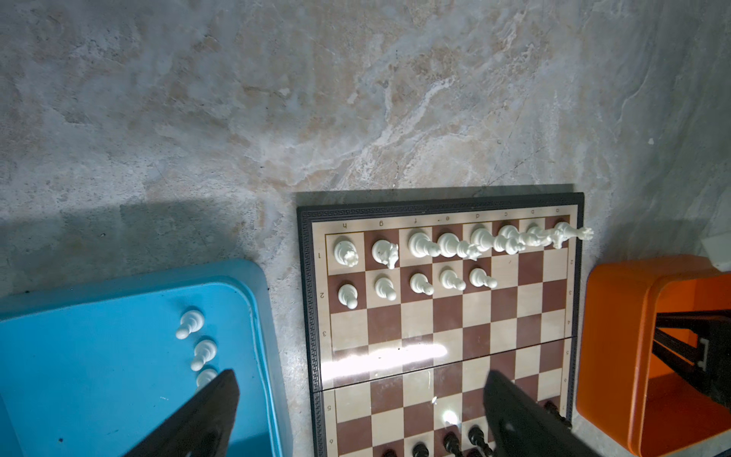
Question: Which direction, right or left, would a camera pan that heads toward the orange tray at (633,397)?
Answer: right

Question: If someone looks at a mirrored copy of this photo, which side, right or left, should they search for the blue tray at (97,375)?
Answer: right

